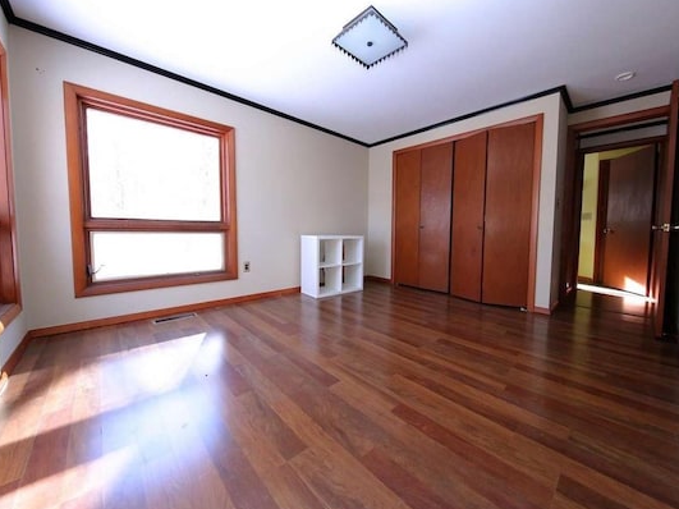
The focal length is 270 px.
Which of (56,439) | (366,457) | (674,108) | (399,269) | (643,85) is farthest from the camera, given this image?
(399,269)

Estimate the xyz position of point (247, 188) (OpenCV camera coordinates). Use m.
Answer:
(-1.01, -0.75, 3.15)

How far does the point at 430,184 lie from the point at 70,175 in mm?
3579

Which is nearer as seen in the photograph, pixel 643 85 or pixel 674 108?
pixel 674 108

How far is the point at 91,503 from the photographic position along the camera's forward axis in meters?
0.92

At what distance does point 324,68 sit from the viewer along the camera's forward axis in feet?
7.72

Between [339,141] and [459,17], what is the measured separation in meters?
2.46

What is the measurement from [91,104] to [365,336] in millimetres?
2907

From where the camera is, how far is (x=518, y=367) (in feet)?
5.23

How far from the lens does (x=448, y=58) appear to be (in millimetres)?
2101

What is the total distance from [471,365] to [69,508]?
5.92ft

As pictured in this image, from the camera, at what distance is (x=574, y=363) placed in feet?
5.31

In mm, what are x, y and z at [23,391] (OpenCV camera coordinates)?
(-1582, 696, 1548)

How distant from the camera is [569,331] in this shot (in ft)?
7.03

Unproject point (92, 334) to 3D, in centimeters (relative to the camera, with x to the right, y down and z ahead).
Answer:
(-189, 62, 231)

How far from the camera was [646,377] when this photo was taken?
143 cm

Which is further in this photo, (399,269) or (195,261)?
(399,269)

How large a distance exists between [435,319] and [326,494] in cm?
192

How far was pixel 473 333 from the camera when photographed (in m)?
2.16

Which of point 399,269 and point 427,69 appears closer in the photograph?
point 427,69

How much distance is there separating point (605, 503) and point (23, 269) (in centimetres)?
341

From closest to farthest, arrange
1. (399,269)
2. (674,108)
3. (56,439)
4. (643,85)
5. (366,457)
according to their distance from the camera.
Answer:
(366,457), (56,439), (674,108), (643,85), (399,269)

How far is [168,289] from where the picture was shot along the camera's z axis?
109 inches
